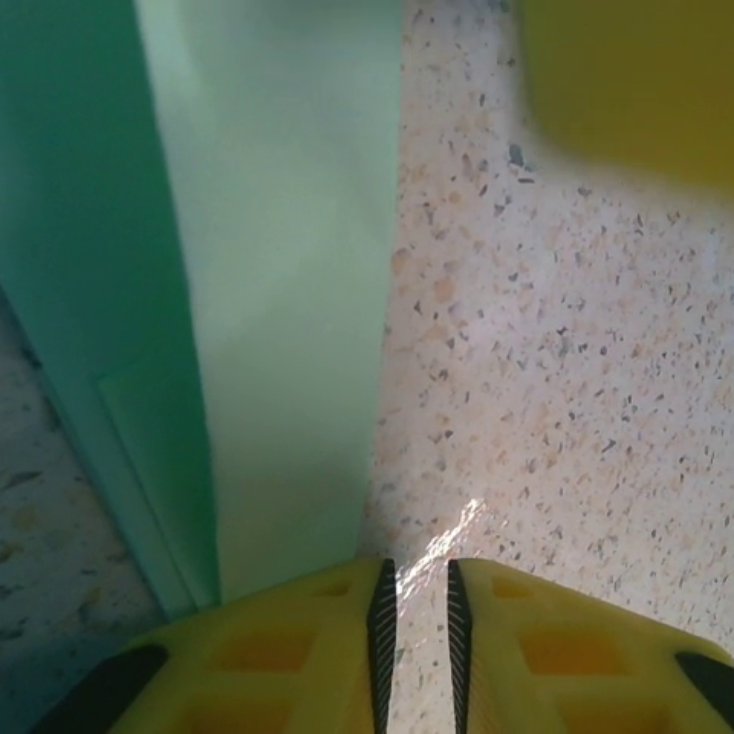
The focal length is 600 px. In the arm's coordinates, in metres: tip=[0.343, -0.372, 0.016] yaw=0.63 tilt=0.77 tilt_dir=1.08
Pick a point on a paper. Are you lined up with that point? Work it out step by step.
Paper: pixel (289, 306)
Going straight down, the gripper lands at: (394, 569)
Offset right in the image ≈ -0.019 m
Offset up in the image ≈ 0.044 m
Image right, in the arm's axes = (cos(yaw), sin(yaw)) = (cos(0.63), sin(0.63)) = (0.808, 0.589)
Image up, in the arm's axes = (-sin(yaw), cos(yaw)) = (-0.589, 0.808)
Move = offset right × image right + offset up × image up = -0.019 × (0.808, 0.589) + 0.044 × (-0.589, 0.808) = (-0.041, 0.024) m
Target = tip + move = (0.343, -0.372) + (-0.041, 0.024) = (0.302, -0.348) m
Distance to move = √((-0.041)² + 0.024²) = 0.048 m
Lined up (within 0.02 m)? 0.048 ≥ 0.02, so no
